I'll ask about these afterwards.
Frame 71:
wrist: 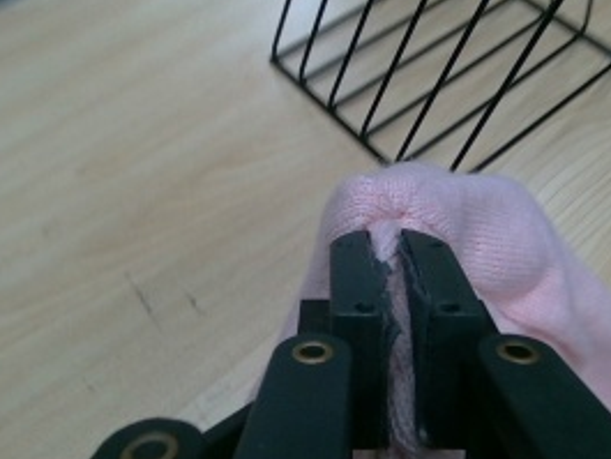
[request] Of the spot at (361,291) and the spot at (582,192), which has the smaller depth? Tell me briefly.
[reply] It looks like the spot at (361,291) is nearer.
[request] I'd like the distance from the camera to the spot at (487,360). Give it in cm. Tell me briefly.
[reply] Approximately 6.7 centimetres.
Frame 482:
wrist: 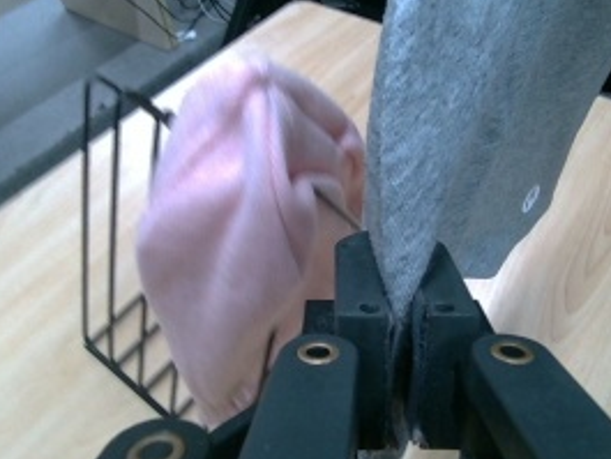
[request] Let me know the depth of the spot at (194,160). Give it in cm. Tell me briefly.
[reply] Looks like 20.2 centimetres.
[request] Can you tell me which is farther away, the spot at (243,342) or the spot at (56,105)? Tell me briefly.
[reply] Probably the spot at (56,105).
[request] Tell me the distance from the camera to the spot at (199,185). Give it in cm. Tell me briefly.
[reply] It's roughly 19.8 centimetres from the lens.
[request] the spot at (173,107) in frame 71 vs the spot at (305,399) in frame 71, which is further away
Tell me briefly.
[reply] The spot at (173,107) in frame 71, I'd say.
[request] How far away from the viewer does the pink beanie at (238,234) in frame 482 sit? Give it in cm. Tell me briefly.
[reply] Around 19.4 centimetres.
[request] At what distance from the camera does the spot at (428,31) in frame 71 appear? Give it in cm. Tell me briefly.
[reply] Somewhere near 36.2 centimetres.
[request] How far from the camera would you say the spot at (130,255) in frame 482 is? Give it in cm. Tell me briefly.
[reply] 42.7 centimetres from the camera.
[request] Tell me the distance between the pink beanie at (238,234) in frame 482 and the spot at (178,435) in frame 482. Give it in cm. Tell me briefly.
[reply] approx 13.5 centimetres
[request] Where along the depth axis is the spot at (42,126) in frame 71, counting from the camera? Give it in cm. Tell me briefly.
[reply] It's roughly 33.4 centimetres from the lens.
